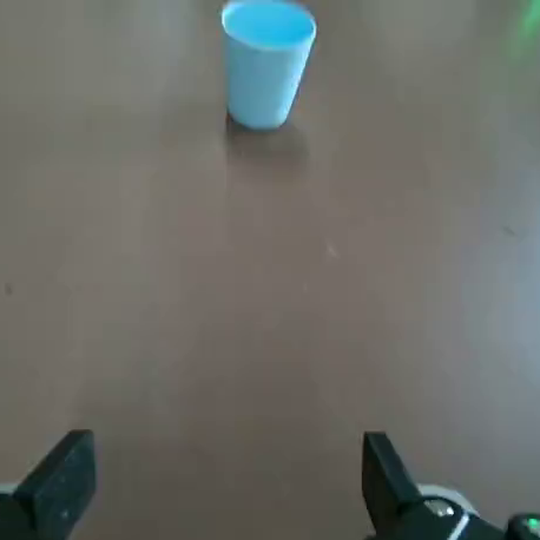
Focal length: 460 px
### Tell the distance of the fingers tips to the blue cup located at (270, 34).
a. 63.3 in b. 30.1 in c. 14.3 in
c. 14.3 in

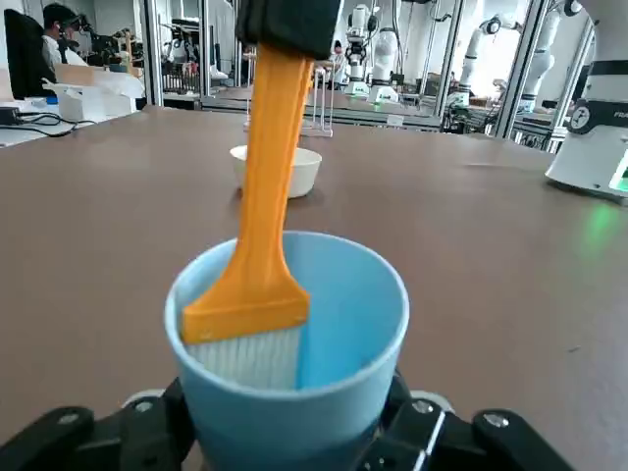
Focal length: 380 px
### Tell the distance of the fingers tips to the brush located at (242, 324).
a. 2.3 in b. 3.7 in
a. 2.3 in

